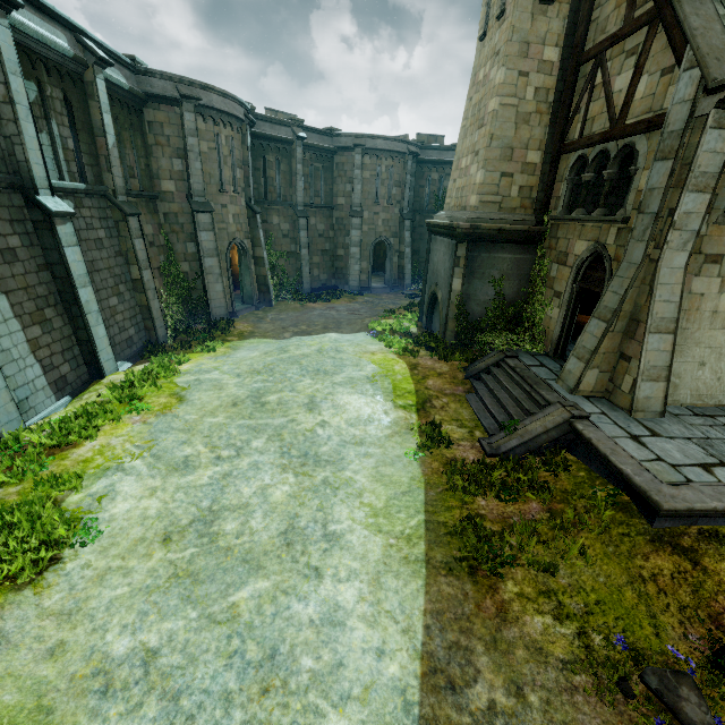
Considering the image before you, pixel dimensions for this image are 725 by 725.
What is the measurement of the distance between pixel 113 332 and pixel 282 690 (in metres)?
12.4

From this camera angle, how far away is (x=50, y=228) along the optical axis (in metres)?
9.68

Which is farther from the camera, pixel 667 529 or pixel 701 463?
pixel 701 463

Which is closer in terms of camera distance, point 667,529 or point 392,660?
point 392,660

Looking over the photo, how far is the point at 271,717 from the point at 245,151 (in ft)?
72.0

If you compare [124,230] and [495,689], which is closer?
[495,689]

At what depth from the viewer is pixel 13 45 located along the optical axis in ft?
28.3

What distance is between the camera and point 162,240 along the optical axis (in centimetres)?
1644

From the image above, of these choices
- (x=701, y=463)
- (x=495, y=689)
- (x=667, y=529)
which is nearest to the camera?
(x=495, y=689)

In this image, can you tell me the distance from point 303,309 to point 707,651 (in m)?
19.7

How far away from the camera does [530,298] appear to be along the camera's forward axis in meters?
13.2

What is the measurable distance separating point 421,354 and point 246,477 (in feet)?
28.1

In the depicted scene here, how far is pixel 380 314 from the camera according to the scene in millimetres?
20297

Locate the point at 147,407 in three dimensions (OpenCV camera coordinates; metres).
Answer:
(-5.61, 1.17, 9.48)

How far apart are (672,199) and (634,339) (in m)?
3.07

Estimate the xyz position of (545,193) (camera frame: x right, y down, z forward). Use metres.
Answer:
(6.39, -5.92, 12.66)

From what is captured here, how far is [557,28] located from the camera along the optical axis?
37.0 ft

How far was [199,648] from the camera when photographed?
4.77m

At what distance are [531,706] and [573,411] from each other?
595 cm

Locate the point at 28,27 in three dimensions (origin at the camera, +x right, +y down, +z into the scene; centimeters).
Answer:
(-846, -848, 919)

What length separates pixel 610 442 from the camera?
7691mm

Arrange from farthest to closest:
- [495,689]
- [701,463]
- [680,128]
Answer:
[680,128]
[701,463]
[495,689]

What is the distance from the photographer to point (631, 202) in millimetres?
9070
